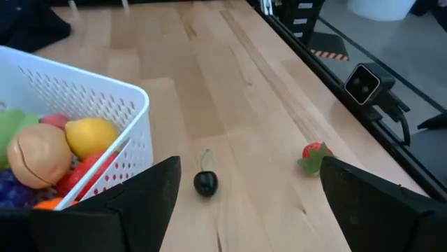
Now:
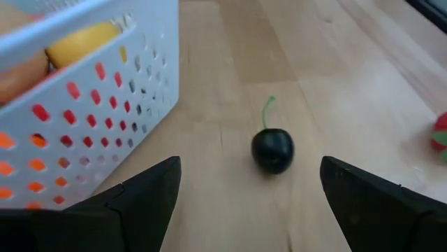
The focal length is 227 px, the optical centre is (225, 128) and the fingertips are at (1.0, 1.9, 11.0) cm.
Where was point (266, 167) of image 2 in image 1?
[202, 194]
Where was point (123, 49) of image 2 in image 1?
[125, 152]
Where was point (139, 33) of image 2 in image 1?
[132, 141]
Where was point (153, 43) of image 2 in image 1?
[138, 141]
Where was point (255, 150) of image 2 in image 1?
[195, 184]
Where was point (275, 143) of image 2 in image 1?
[206, 179]
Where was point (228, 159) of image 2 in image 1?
[181, 191]
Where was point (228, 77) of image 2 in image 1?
[181, 136]
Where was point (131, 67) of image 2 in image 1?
[129, 157]
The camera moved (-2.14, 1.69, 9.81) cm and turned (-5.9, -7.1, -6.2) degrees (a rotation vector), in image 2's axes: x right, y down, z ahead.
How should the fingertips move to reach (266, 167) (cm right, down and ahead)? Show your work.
Match in image 1: (202, 194)
Lens distortion: small
Corrected for the turn = (202, 194) rotated by (5.9, 7.1, 6.2) degrees = (225, 168)
Disparity in x = 225 - 266 = -41 px
Pixels from centre = 225 - 225 = 0 px
Depth = (focal length · move right - pixels from centre · move ahead) / disparity = (227 · (-2.14) - 0 · 9.81) / (-41) = (-485.78 - 0) / (-41) = -485.78 / (-41) = 11.8 cm
Right of the camera = (x - centre x) · depth / focal length = (266 - 225) · 11.8 / 227 = 2.1 cm
Down from the camera = (y - centre y) · depth / focal length = (167 - 128) · 11.8 / 227 = 2.0 cm
From the fingertips = (right, down, depth) - fingertips = (2.1, 2.0, 11.8) - (1.0, 1.9, 11.0) = (1.1, 0.1, 0.8) cm
Would closing now pinch that exact spot? maybe
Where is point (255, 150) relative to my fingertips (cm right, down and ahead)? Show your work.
Match in image 1: (195, 184)
Lens distortion: small
Corrected for the turn = (195, 184) rotated by (5.9, 7.1, 6.2) degrees = (219, 157)
Disparity in x = 219 - 255 = -36 px
Pixels from centre = 219 - 225 = -6 px
Depth = (focal length · move right - pixels from centre · move ahead) / disparity = (227 · (-2.14) - (-6) · 9.81) / (-36) = (-485.78 - (-58.86)) / (-36) = -426.92 / (-36) = 11.9 cm
Right of the camera = (x - centre x) · depth / focal length = (255 - 225) · 11.9 / 227 = 1.6 cm
Down from the camera = (y - centre y) · depth / focal length = (150 - 128) · 11.9 / 227 = 1.2 cm
From the fingertips = (right, down, depth) - fingertips = (1.6, 1.2, 11.9) - (1.0, 1.9, 11.0) = (0.6, -0.7, 0.9) cm
Would closing now pinch that exact spot? maybe
